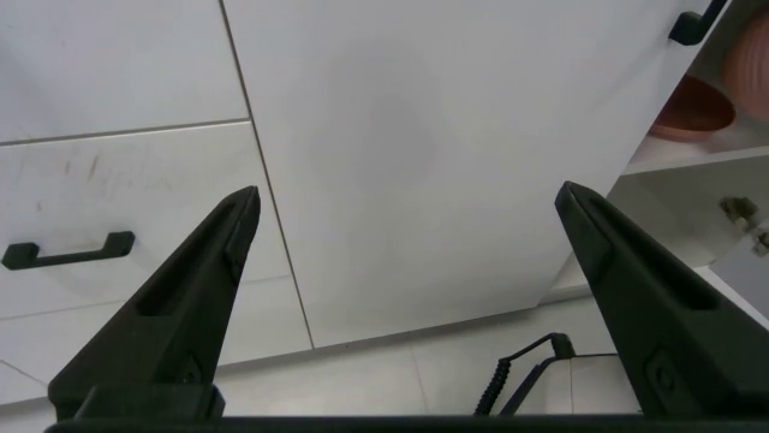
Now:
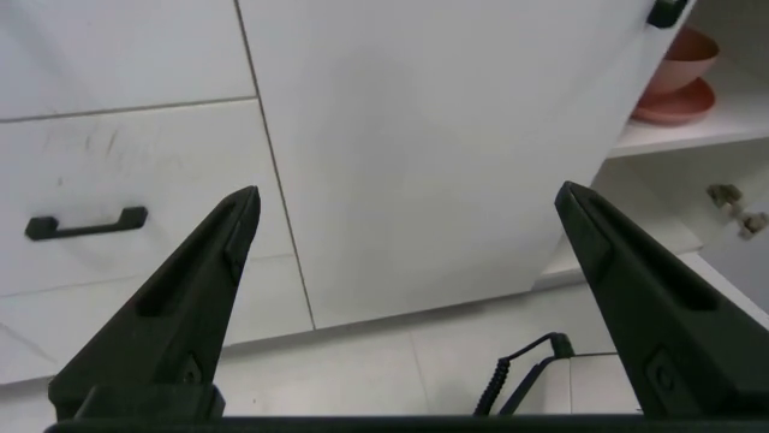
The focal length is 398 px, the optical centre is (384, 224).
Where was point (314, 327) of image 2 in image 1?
[312, 346]
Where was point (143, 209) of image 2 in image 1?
[130, 234]
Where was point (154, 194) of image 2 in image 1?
[142, 218]
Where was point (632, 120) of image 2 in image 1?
[651, 137]
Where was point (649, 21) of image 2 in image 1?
[672, 36]
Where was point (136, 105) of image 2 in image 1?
[119, 128]
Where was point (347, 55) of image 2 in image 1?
[348, 75]
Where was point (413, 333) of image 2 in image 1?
[415, 349]
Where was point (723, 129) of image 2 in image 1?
[743, 144]
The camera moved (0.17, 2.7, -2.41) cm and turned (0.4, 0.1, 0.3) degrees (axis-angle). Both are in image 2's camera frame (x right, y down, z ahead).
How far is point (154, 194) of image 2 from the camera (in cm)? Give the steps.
In image 1: (142, 218)
Lens distortion: small
Without the rotation = (142, 218) rotated by (-0.4, -0.1, -0.3) degrees = (141, 222)
Parallax in y = 222 - 194 = 28 px
Pixels from centre = 222 - 224 = -2 px
Depth = (focal length · move down - pixels from centre · move ahead) / parallax = (398 · 2.7 - (-2) · (-2.41)) / 28 = (1074.6 - 4.82) / 28 = 1069.78 / 28 = 38.2 cm
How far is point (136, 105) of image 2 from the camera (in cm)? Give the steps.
In image 1: (119, 128)
Lens distortion: small
Without the rotation = (119, 128) rotated by (-0.4, -0.1, -0.3) degrees = (118, 132)
Parallax in y = 132 - 105 = 27 px
Pixels from centre = 132 - 224 = -92 px
Depth = (focal length · move down - pixels from centre · move ahead) / parallax = (398 · 2.7 - (-92) · (-2.41)) / 27 = (1074.6 - 221.72) / 27 = 852.88 / 27 = 31.6 cm
